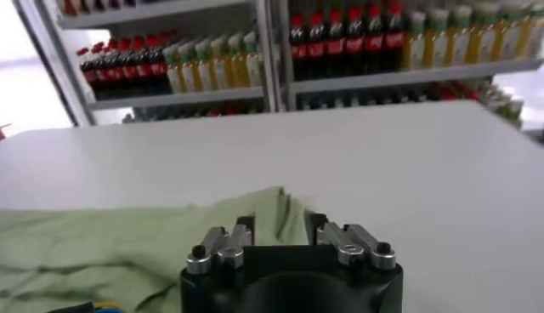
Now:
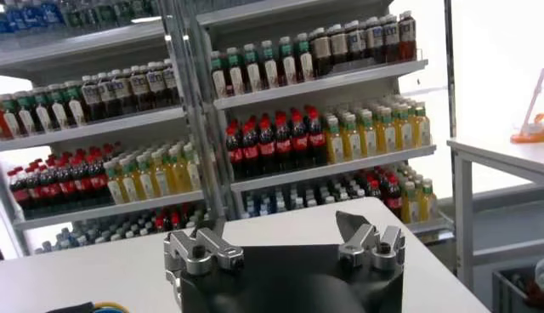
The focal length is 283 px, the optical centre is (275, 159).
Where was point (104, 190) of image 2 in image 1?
[164, 78]
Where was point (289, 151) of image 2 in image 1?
[359, 52]
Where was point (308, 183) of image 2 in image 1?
[372, 92]
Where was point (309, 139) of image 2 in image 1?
[385, 39]
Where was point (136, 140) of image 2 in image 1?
[194, 28]
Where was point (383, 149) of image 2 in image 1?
[474, 58]
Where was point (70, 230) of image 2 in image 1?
[134, 116]
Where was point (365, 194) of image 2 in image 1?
hidden
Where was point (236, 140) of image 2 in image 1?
[302, 34]
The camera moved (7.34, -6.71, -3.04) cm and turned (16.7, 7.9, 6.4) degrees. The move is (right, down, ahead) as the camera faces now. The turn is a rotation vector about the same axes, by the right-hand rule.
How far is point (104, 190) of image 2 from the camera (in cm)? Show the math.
Match in image 1: (164, 78)
Lens distortion: small
Without the rotation = (164, 78) rotated by (-16.7, -7.9, -6.4) degrees = (117, 175)
Shift in y = 175 - 190 = -15 px
Pixels from centre = 175 - 159 = 16 px
Depth = (focal length × move down - pixels from centre × move ahead) / shift = (283 × (-6.71) - 16 × (-3.04)) / (-15) = (-1898.93 - (-48.64)) / (-15) = -1850.29 / (-15) = 123.4 cm
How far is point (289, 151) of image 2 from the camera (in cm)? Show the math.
Match in image 1: (359, 52)
Lens distortion: small
Without the rotation = (359, 52) rotated by (-16.7, -7.9, -6.4) degrees = (307, 135)
Shift in x = 307 - 289 = 18 px
Pixels from centre = 307 - 275 = 32 px
Depth = (focal length × move right - pixels from centre × move ahead) / shift = (283 × 7.34 - 32 × (-3.04)) / 18 = (2077.22 - (-97.28)) / 18 = 2174.5 / 18 = 120.8 cm
